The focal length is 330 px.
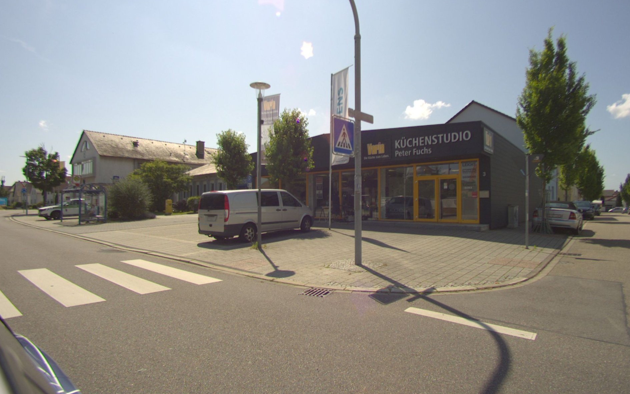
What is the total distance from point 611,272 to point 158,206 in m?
35.4

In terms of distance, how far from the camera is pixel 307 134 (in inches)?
610

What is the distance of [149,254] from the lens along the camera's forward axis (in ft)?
32.8

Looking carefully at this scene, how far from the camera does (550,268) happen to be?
25.5 ft

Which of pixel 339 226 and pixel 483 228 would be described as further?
pixel 339 226

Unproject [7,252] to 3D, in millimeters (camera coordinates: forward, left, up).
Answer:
(10043, 9403, -1654)

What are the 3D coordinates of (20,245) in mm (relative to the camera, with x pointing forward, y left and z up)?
(11970, 10729, -1705)

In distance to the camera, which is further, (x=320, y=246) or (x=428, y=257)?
(x=320, y=246)

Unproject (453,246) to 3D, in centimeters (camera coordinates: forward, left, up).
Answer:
(1081, -448, -155)

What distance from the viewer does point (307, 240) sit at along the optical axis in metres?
12.2

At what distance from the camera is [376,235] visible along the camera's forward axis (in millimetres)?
13525

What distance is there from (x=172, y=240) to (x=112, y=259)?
13.2ft

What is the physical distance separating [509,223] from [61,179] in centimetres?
4647

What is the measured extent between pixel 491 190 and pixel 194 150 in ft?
176

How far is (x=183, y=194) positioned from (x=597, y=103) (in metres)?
40.4

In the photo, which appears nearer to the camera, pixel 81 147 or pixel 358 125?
pixel 358 125

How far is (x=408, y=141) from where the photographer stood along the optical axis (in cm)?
1512

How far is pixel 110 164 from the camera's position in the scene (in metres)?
44.1

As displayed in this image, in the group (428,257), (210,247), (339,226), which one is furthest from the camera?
(339,226)

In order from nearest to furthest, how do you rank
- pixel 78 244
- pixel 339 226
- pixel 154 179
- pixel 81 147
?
pixel 78 244 < pixel 339 226 < pixel 154 179 < pixel 81 147

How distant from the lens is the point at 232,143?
19.7m

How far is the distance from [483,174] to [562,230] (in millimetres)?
4017

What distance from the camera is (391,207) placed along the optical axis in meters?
17.8
